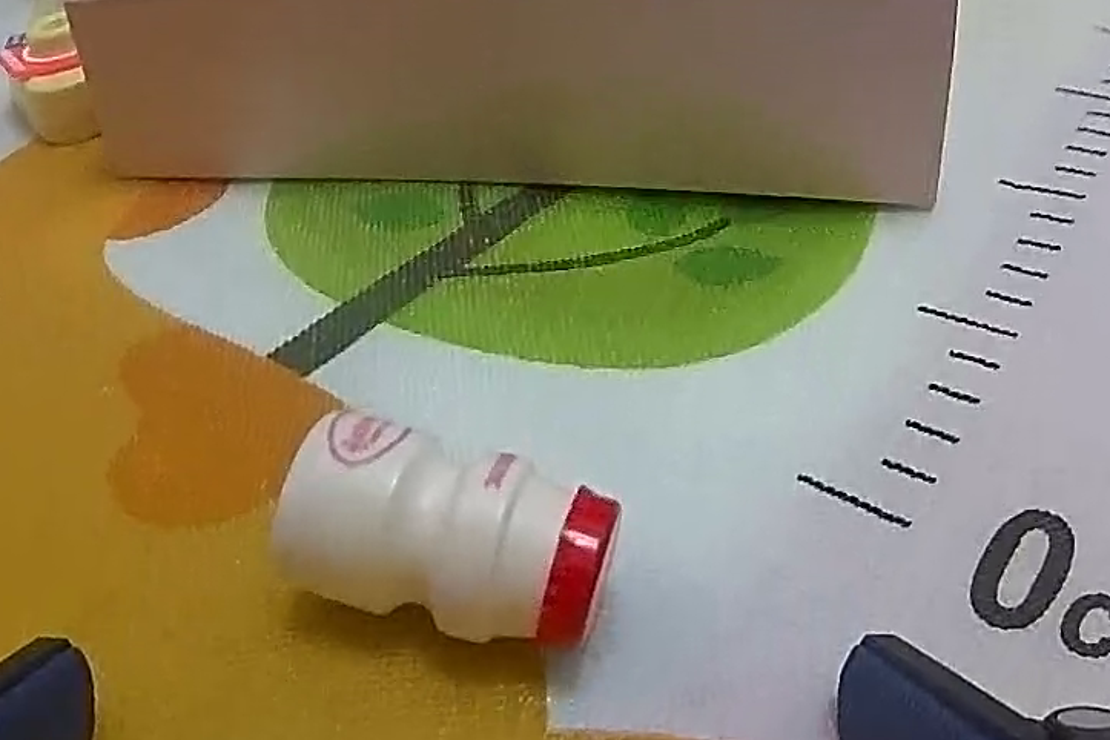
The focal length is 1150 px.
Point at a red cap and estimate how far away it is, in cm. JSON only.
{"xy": [579, 567], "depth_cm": 14.0}
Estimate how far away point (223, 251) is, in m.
0.245
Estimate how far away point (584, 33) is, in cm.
22.1
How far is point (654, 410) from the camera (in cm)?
19.0
